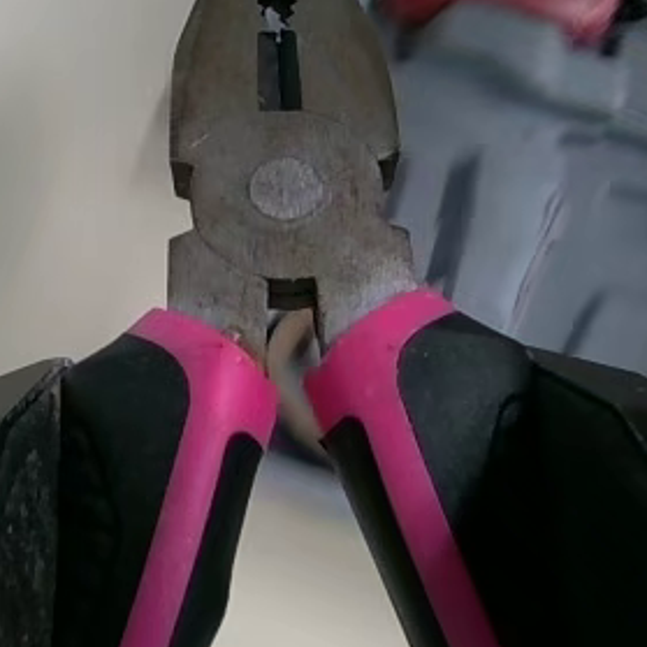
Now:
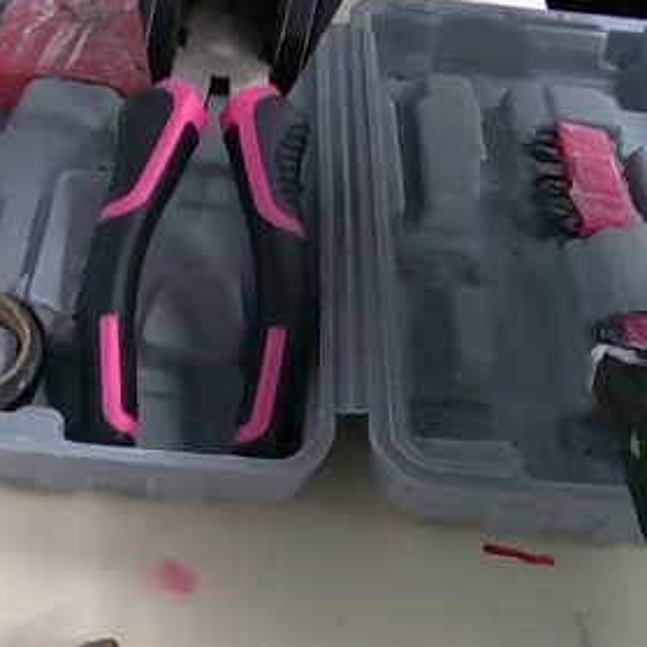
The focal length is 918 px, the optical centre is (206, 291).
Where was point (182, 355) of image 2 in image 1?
hidden
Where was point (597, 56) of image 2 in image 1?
out of view
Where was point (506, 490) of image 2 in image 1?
out of view
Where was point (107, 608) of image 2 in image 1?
out of view
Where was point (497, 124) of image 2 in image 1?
out of view
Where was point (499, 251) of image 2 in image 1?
out of view
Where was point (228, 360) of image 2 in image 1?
out of view
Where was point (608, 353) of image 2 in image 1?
on the gripper
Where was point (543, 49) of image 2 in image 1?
out of view
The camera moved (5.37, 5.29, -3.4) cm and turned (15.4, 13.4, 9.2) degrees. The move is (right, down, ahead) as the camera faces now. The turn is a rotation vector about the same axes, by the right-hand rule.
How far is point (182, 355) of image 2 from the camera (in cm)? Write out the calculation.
In image 1: hidden, so can't triangulate
Depth ≈ 23.5 cm
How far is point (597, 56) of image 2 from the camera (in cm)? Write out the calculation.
In image 1: out of view, so can't triangulate
Depth ≈ 31.8 cm
